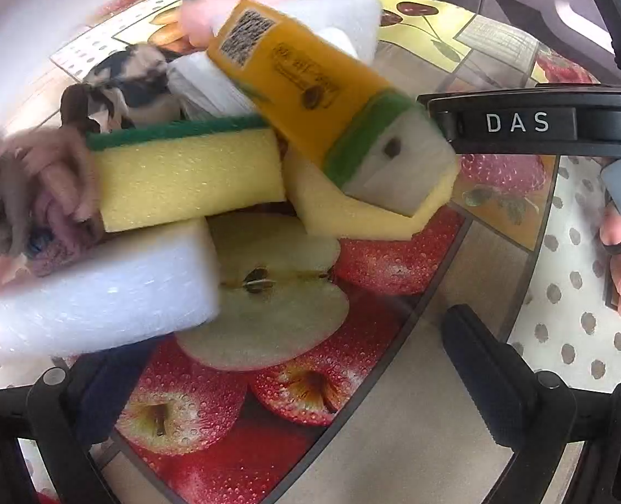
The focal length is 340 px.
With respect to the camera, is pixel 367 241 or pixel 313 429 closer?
pixel 313 429

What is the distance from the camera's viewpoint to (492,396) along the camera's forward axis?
7.4 cm

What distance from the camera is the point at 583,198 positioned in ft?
0.466

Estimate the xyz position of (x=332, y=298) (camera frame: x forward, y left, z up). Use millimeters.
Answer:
(119, -8, -17)

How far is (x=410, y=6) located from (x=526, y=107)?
22.9 centimetres

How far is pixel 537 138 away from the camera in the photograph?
3.41 inches

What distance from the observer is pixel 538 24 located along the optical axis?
34.2 cm

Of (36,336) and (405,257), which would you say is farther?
(405,257)

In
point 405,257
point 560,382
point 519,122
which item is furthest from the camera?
point 405,257

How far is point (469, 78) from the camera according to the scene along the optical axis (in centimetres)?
18.6

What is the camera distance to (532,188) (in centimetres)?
14.6

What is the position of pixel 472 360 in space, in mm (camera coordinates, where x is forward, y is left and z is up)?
(88, -48, -33)

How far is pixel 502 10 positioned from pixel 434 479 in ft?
1.945

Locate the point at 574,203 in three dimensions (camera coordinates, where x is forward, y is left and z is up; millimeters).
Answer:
(140, -142, 22)

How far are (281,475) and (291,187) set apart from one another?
0.096m

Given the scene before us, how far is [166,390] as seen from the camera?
0.101 metres

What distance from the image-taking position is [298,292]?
0.391 feet

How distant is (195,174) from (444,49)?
213mm

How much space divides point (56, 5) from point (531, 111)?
2.053ft

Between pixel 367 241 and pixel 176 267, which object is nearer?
pixel 176 267

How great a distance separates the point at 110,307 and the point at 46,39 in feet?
1.300

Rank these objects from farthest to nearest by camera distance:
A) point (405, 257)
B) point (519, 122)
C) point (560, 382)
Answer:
1. point (405, 257)
2. point (519, 122)
3. point (560, 382)

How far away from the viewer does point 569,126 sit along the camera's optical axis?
0.075m
